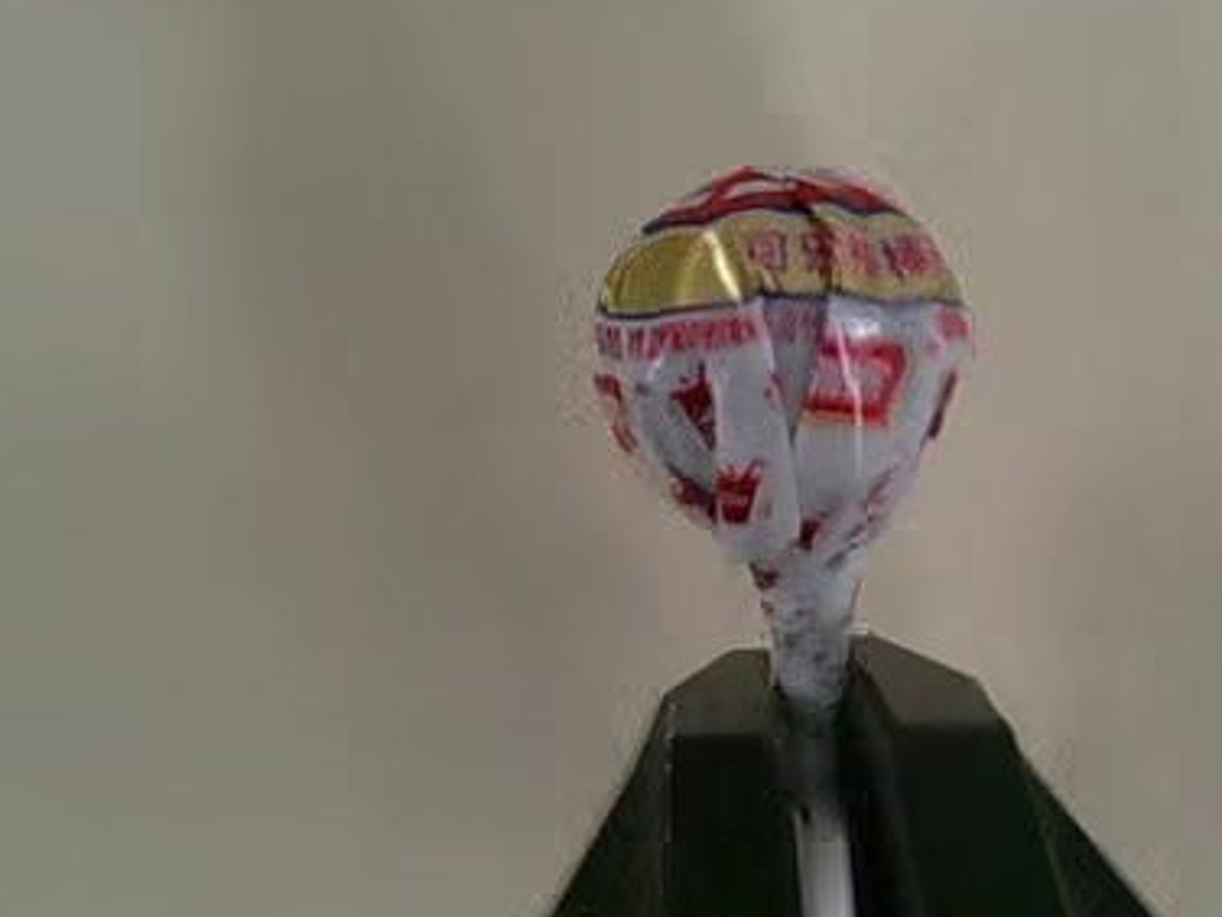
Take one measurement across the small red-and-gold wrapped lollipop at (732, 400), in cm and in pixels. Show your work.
Physical span ≈ 2.3 cm
Edges: (591, 342), (916, 476)
Span in the image = √((916 - 591)² + (476 - 342)²) = 352 px
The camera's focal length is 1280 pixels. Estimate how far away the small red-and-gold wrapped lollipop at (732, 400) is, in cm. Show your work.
Distance from the camera = focal length · physical span / span in the image = 1280 · 2.3 / 352 = 8.4 cm
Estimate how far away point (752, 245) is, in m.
0.081
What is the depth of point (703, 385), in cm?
8.0
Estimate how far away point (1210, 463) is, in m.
0.119
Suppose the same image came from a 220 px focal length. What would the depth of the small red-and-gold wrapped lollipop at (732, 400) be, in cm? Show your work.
Distance from the camera = focal length · physical span / span in the image = 220 · 2.3 / 352 = 1.4 cm
